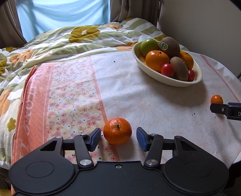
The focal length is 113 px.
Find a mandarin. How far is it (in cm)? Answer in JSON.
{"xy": [117, 130], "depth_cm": 14.1}
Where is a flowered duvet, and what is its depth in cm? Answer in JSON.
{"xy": [63, 39], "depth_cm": 72.8}
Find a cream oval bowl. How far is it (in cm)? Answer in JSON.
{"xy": [180, 84], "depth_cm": 20.3}
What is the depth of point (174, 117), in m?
0.19
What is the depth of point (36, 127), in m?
0.16
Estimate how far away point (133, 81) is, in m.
0.24
